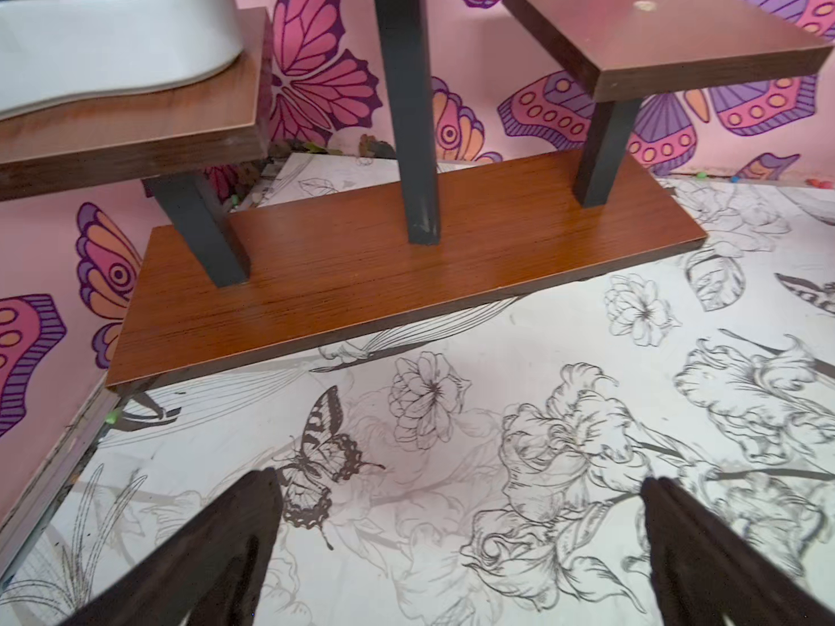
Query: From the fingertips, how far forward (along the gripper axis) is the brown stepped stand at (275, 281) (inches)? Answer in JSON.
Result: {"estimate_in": 8.1}
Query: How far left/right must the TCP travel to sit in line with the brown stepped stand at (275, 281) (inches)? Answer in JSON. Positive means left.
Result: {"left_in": 5.7}
